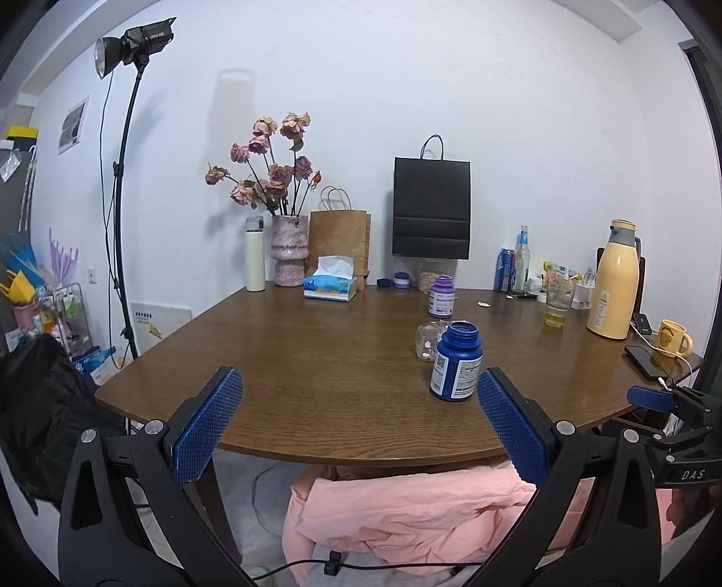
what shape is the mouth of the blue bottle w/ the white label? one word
Round

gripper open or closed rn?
The gripper is open.

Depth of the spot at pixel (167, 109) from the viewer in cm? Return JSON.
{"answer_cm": 85.3}

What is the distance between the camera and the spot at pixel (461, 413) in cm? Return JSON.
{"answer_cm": 31.2}

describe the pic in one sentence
An open gripper with blue pads faces a brown table holding bottles, a tissue pack, paper bags, a vase of flowers, a yellow jug and a mug, with a light stand to the left and pink fabric below.

